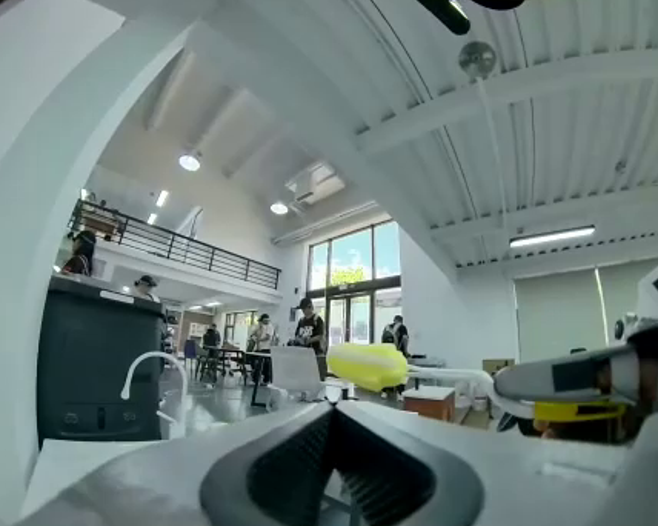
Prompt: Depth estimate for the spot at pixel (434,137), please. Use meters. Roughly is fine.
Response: 1.8

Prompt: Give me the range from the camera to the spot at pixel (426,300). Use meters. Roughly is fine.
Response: 4.6

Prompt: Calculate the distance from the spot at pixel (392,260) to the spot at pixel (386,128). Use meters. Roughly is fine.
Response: 4.3

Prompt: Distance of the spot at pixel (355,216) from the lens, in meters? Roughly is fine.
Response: 6.2

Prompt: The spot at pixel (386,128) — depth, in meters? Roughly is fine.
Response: 1.7

